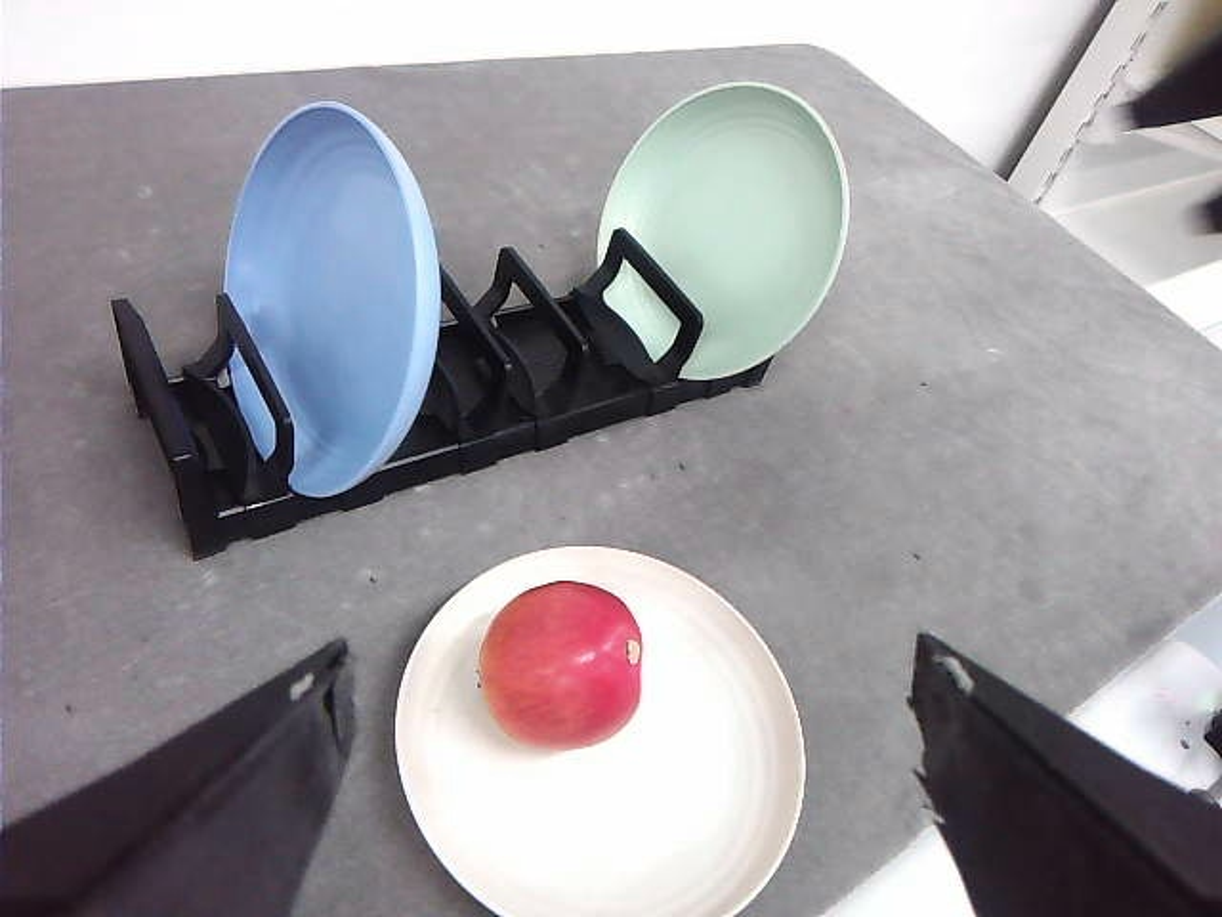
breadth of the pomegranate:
75 mm
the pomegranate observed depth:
393 mm
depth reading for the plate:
433 mm
